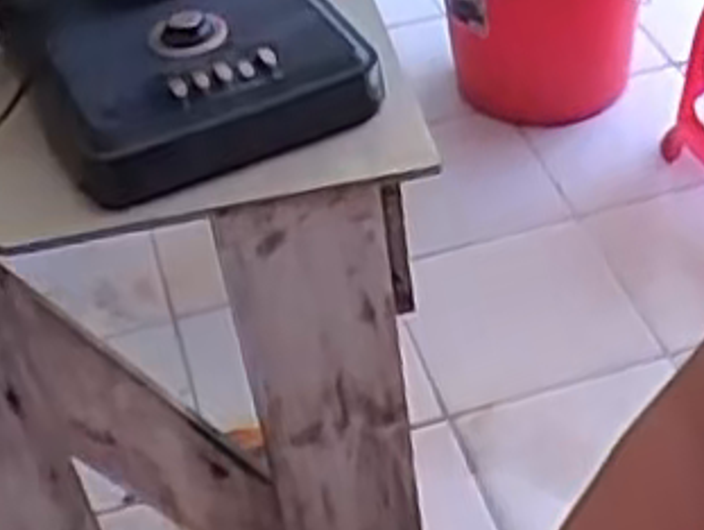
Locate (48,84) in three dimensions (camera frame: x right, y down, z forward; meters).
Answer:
(-0.250, -0.148, 1.144)

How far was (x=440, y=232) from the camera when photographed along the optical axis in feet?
6.718

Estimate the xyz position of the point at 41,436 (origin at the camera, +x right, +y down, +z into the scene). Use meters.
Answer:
(-0.262, 0.143, 1.197)

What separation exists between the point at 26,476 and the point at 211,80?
397 millimetres

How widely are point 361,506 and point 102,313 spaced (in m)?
0.854

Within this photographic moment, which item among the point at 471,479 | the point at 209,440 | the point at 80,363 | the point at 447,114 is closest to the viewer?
the point at 80,363

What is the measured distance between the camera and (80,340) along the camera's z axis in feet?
3.822

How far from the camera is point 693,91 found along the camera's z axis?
7.386 feet

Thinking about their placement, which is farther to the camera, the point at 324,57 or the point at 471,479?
the point at 471,479

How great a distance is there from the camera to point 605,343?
1923 millimetres

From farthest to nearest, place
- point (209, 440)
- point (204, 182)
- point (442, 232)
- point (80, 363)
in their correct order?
point (442, 232) → point (209, 440) → point (80, 363) → point (204, 182)

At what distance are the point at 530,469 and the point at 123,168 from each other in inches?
35.09

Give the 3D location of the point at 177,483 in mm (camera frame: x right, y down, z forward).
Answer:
(-161, 200, 1312)

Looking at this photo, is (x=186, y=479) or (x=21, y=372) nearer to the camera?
(x=21, y=372)

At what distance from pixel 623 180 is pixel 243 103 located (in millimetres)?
1291

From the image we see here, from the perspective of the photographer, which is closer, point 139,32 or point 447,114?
point 139,32

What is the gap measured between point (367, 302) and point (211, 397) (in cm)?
83.3

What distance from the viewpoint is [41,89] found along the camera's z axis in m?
1.135

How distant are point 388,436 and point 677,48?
1341 mm

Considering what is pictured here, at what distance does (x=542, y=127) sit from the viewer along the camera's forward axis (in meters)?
2.368

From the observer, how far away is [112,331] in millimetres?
2155

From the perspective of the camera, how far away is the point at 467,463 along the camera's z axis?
1750 millimetres

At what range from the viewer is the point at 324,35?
1.092 metres
